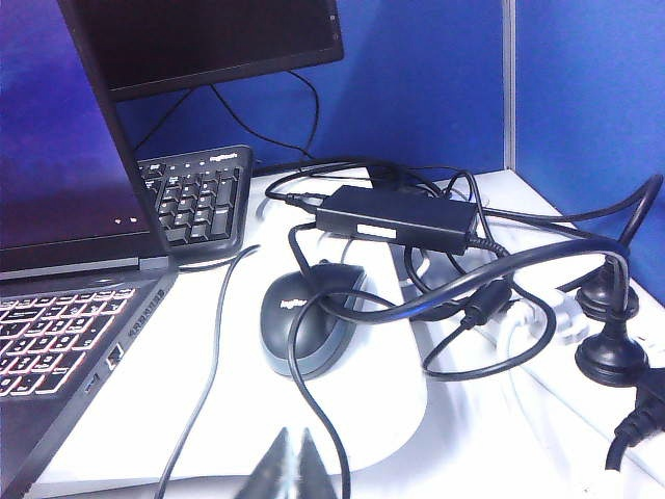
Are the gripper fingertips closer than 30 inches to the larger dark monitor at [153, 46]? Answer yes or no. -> yes
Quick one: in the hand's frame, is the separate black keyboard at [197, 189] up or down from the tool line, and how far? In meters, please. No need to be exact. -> It's 0.11 meters down.
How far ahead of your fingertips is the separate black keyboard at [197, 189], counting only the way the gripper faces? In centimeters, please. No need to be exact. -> 36 centimeters.
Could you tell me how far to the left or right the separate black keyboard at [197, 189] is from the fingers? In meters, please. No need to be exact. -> 0.14 meters left, approximately.
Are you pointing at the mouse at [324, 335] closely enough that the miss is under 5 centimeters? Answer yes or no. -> no
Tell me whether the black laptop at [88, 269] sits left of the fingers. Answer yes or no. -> yes
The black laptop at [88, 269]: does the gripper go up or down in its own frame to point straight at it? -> The gripper should go down.
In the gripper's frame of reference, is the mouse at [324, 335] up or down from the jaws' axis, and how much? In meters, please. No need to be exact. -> Move the gripper 0.09 meters down.
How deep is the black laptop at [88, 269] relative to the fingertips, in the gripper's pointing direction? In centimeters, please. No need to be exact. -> 26 centimeters.
